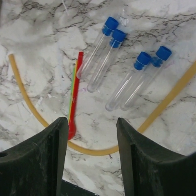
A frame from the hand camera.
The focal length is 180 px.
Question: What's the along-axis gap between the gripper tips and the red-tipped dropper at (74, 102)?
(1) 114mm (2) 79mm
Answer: (2)

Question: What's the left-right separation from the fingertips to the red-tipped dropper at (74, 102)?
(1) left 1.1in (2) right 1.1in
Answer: (1)

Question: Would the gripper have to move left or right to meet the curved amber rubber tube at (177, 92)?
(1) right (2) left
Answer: (1)

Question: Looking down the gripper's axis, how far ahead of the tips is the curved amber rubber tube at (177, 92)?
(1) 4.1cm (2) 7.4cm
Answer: (1)

